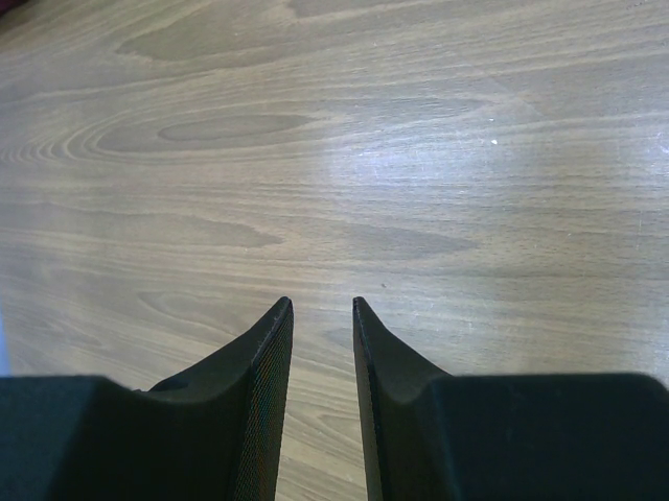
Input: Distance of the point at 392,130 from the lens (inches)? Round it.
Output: 9in
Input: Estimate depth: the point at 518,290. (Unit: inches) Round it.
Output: 8in
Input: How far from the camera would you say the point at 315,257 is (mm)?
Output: 277mm
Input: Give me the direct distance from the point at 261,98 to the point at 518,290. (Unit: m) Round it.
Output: 0.20m
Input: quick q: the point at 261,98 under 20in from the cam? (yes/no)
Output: Yes
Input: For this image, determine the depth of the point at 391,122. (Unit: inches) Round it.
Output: 9in
